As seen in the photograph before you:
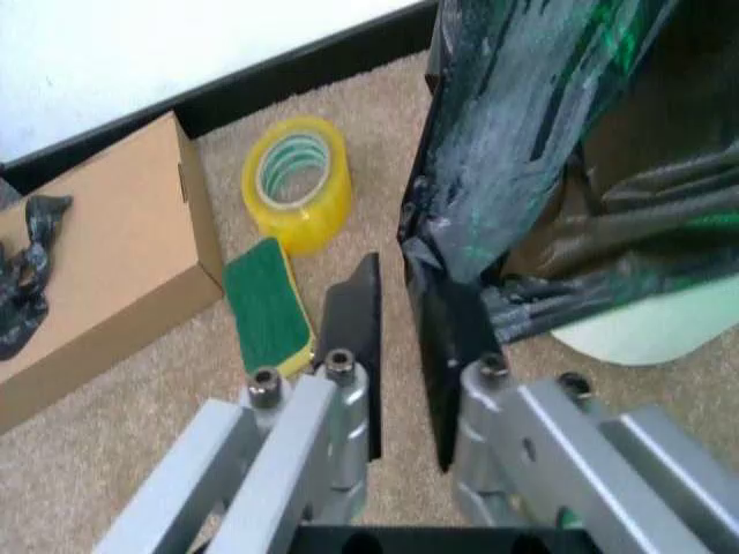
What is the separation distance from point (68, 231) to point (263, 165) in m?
0.221

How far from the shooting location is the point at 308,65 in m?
0.487

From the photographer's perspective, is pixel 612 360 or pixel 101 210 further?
pixel 101 210

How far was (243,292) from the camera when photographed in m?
0.390

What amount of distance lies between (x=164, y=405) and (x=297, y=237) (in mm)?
185

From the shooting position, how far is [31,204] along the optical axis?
41.6 centimetres

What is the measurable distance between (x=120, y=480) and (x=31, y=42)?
368 millimetres

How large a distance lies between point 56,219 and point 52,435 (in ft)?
0.580

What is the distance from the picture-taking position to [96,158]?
447mm

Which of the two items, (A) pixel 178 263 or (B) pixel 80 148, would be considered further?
(B) pixel 80 148

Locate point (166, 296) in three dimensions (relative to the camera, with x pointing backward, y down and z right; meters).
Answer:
(-0.376, 0.011, -0.207)

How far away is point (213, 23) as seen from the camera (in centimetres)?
43.3

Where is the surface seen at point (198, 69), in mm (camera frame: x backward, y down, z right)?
(-465, -199, -218)

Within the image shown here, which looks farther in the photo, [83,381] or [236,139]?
[236,139]

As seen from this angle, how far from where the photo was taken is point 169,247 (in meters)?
0.381

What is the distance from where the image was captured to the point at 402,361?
0.361m

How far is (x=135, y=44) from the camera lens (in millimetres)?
428
